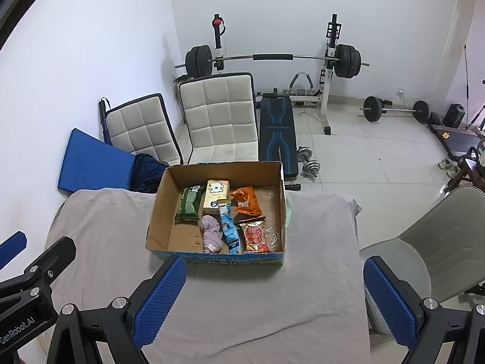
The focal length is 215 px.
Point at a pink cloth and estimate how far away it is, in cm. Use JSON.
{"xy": [212, 232], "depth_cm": 53.5}
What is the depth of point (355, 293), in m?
0.480
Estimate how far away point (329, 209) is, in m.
0.623
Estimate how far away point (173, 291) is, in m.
0.095
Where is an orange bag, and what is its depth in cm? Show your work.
Pixel: (246, 200)
Opposite edges: (240, 187), (250, 215)
Apparent span = sqrt((250 - 240)**2 + (215 - 187)**2) = 30 px
Real span ~ 8.6 cm
Depth = focal length * real span / apparent span = 215 * 8.6 / 30 = 61.6 cm
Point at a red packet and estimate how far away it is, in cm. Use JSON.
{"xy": [255, 238], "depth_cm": 53.6}
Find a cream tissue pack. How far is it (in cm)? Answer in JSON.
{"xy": [215, 196], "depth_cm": 58.8}
